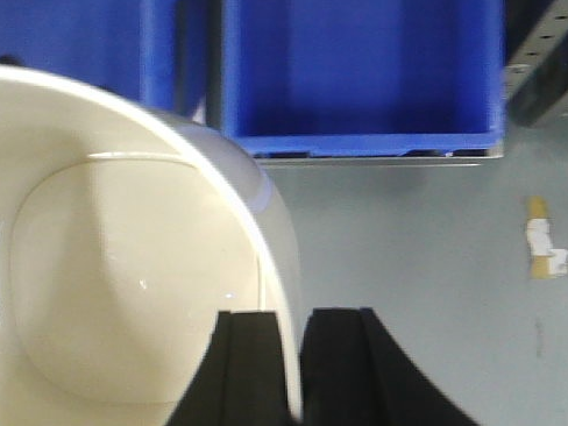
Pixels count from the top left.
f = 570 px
(1) Tell me whether the white bin at (98, 272) is closer to the camera than the spot at (392, 107). Return a boolean.
Solution: true
(2) Tell me whether the spot at (5, 414) is closer to the camera than the spot at (454, 238). Return a boolean.
Solution: true
(3) Tell me whether the spot at (70, 170) is closer to the camera than the spot at (282, 85). Return a boolean.
Solution: true
